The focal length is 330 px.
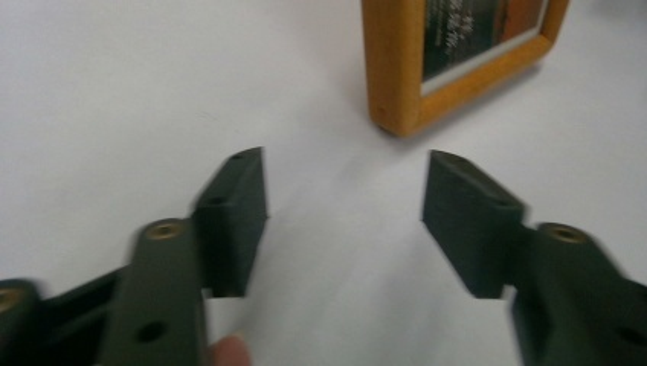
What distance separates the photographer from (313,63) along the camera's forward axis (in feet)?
0.56

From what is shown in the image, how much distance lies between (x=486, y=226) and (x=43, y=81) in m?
0.18

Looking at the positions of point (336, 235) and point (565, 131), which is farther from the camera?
point (565, 131)

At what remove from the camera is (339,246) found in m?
0.12

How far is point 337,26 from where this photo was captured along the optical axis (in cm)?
18.8

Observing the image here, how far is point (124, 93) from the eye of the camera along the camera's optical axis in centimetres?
14.7

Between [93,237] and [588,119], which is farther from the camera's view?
[588,119]

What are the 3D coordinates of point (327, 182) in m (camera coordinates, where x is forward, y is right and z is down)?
(0.137, 0.001, 0.000)

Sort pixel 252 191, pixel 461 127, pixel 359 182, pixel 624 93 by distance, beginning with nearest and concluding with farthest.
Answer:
pixel 252 191 → pixel 359 182 → pixel 461 127 → pixel 624 93

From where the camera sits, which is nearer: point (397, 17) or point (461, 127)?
point (397, 17)

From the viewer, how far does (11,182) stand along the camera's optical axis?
0.396ft

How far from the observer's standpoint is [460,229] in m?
0.09

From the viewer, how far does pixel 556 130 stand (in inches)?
6.63

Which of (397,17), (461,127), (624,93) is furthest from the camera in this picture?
(624,93)

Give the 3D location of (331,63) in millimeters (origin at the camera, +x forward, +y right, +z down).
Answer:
(173, 4, -63)

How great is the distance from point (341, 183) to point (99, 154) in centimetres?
9.7

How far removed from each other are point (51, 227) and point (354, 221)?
0.355 ft

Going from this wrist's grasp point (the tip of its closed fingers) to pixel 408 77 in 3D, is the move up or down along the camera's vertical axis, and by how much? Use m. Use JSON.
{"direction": "up", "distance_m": 0.035}

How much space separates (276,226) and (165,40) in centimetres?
11.6

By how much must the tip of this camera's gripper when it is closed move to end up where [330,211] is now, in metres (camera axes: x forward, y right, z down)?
(0.023, -0.002, 0.016)

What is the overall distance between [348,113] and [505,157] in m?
0.08

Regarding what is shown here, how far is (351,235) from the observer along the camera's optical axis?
12.7 cm

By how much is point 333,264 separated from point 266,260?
2.4 cm

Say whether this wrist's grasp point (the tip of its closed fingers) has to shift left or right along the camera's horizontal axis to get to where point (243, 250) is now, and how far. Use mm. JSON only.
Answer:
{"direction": "left", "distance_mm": 24}

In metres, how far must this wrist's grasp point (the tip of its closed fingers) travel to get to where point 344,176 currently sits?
0.03

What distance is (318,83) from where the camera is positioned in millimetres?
165

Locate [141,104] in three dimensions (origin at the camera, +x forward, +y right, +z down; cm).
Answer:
(14.5, -8.1, -3.5)
